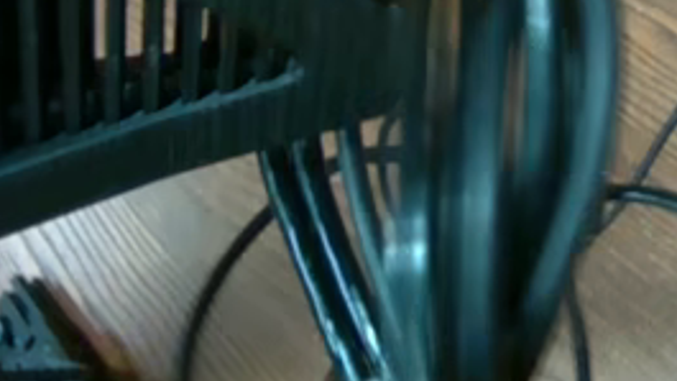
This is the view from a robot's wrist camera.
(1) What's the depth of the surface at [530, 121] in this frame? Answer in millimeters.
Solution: 84mm
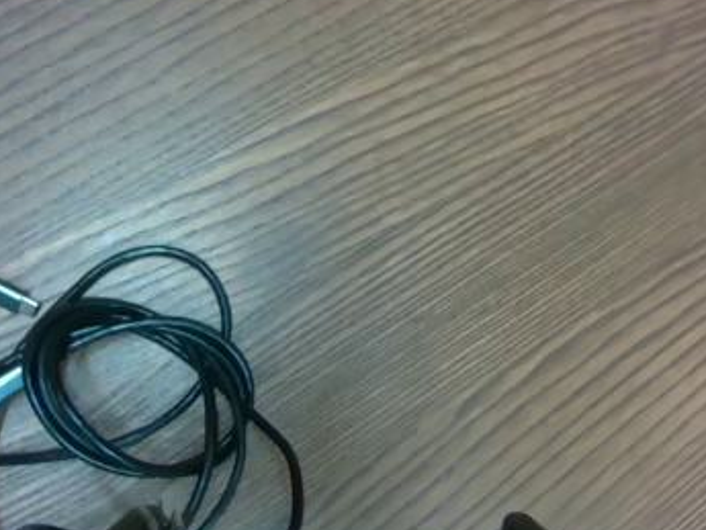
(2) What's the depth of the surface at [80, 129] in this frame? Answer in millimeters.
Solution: 310mm
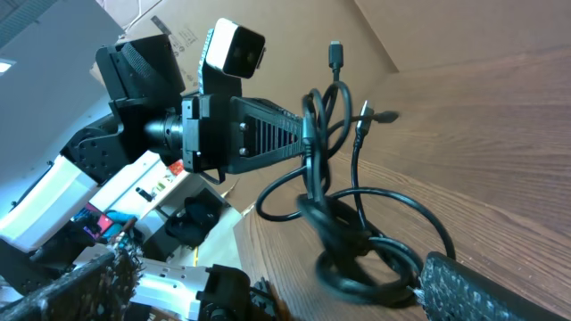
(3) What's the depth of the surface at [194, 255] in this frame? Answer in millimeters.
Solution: 2650mm
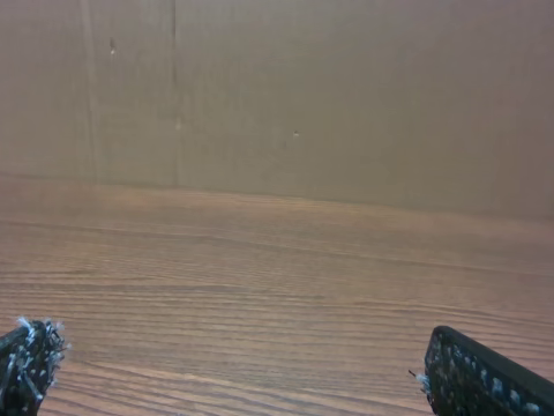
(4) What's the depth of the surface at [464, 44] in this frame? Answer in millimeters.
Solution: 540mm
